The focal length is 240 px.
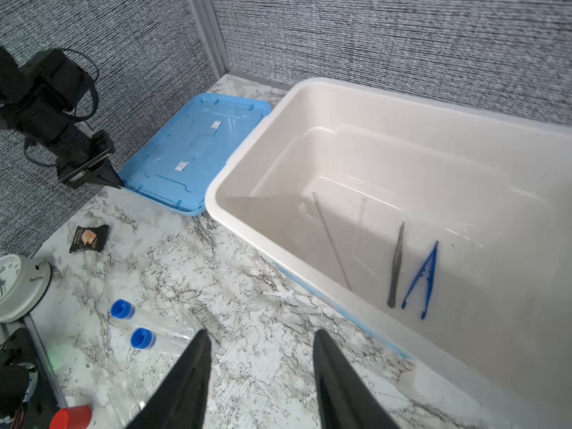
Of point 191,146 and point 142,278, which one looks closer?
point 142,278

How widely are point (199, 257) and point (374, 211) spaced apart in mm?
312

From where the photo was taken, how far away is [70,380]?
348mm

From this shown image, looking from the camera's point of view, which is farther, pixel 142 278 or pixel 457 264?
pixel 142 278

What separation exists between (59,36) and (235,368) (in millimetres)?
661

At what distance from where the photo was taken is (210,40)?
26.56 inches

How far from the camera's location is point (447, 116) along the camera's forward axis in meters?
0.28

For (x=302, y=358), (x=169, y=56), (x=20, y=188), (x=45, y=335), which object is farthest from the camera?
(x=169, y=56)

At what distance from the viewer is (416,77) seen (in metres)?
0.47

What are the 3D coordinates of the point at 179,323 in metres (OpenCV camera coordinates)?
(-0.170, 0.161, 0.370)

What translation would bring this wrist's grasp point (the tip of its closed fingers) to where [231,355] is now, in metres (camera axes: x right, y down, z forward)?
(-0.069, 0.139, 0.246)

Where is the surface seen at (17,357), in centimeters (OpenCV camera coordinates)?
(-45.3, 22.6, 36.7)

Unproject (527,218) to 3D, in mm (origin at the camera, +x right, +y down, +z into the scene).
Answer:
(268, 3, 300)

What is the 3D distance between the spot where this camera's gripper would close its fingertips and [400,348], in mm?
128

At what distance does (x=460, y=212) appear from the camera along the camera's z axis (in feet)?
1.16

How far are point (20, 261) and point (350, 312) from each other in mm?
589

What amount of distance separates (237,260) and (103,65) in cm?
52.8

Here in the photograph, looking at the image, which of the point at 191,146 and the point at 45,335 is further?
the point at 191,146

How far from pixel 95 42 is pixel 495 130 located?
0.72m

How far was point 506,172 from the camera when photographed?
28.5 centimetres

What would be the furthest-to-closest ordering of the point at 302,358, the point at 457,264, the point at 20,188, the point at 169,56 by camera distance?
the point at 169,56
the point at 20,188
the point at 457,264
the point at 302,358

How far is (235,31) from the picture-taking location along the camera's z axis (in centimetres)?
63.7

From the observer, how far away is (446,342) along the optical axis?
318 millimetres

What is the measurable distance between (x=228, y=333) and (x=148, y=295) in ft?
0.54

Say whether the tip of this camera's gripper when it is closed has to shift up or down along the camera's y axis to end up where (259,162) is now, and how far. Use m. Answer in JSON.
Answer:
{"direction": "up", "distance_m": 0.112}

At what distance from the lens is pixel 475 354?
30.9 centimetres

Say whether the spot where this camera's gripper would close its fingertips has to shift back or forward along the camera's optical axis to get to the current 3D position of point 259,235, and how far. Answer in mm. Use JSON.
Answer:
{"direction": "forward", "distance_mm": 133}
